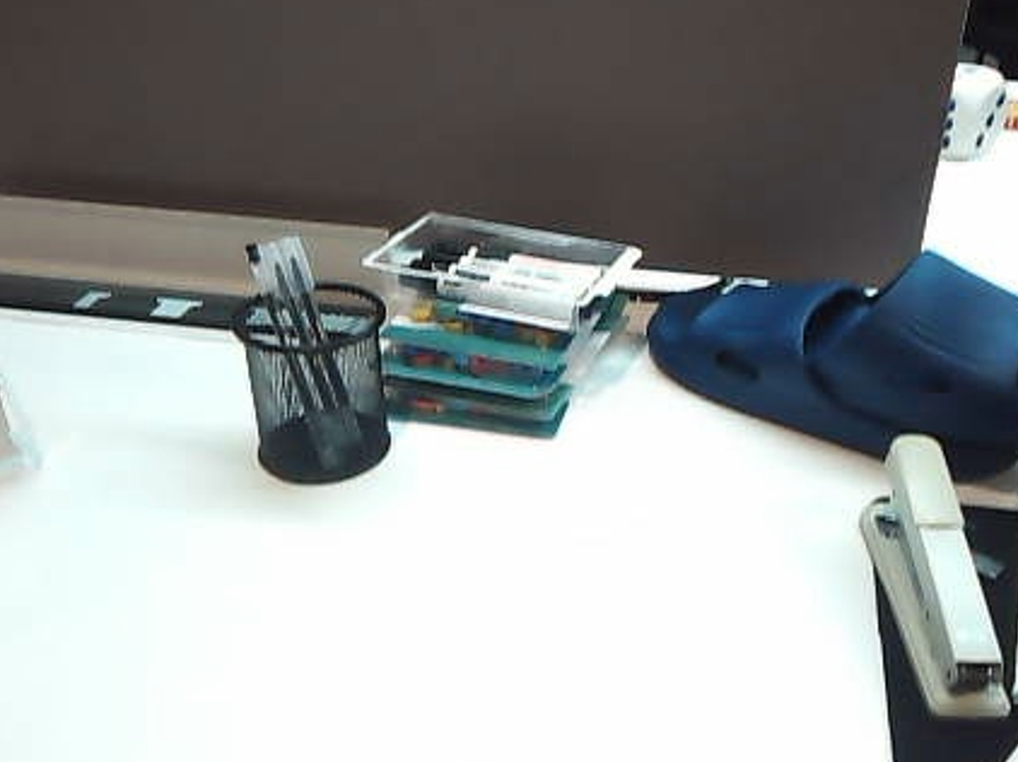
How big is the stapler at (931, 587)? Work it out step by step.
Physical size ≈ 14.5 cm
Opposite edges: (890, 452), (972, 717)
Size in the image = √((972 − 890)² + (717 − 452)²) = 277 px
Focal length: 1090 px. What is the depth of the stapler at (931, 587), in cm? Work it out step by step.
Distance from the camera = focal length × physical size / size in the image = 1090 × 14.5 / 277 = 57.1 cm
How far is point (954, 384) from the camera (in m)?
0.653
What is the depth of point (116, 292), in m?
0.898
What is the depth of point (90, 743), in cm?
50.3
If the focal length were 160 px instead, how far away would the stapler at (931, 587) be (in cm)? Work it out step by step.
Distance from the camera = focal length × physical size / size in the image = 160 × 14.5 / 277 = 8.4 cm
